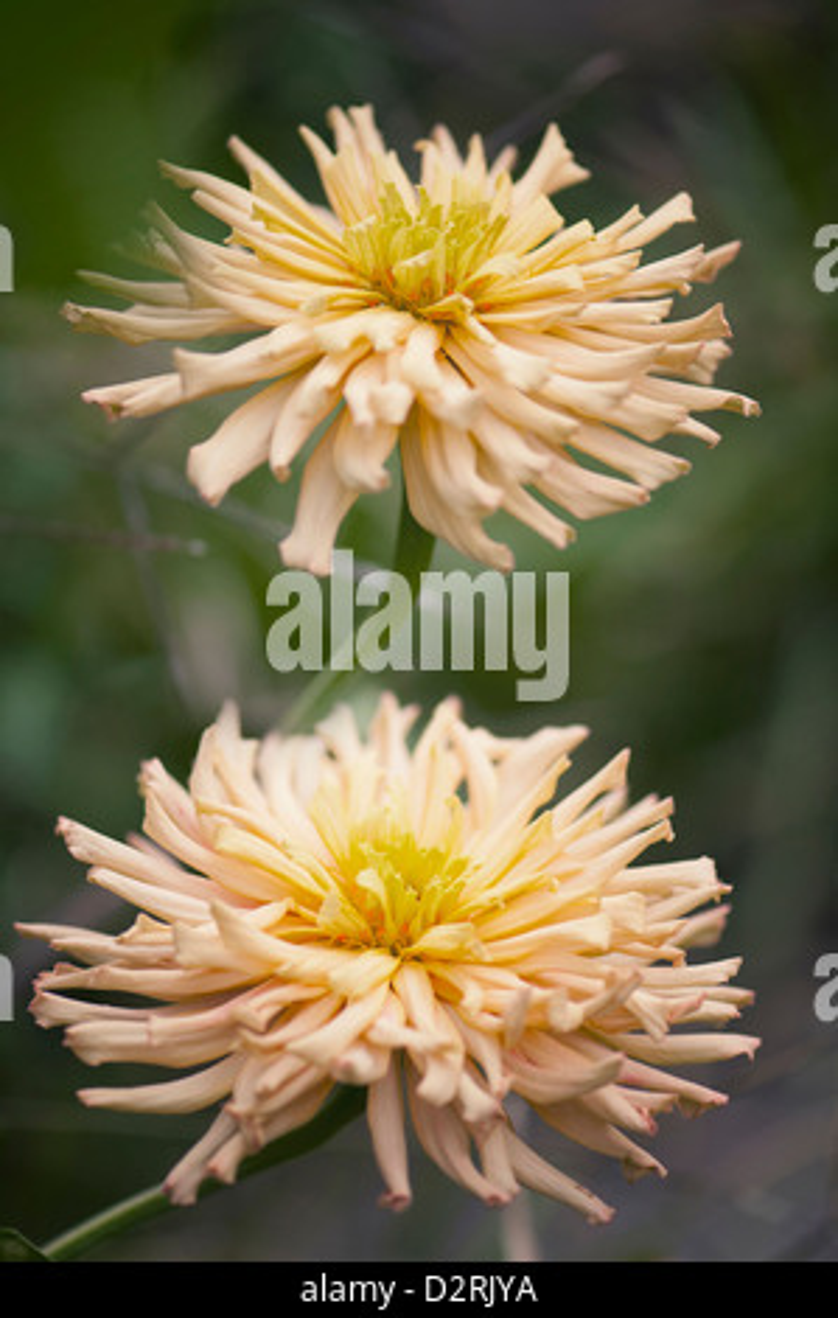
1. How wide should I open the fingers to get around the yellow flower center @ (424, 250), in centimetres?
About 2.0 centimetres, judging by the image.
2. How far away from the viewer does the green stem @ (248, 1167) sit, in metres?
Its depth is about 0.306 metres.
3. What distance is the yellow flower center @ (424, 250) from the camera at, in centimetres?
About 30.3 centimetres.
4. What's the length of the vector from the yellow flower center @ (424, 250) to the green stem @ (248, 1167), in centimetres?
Around 13.0 centimetres.
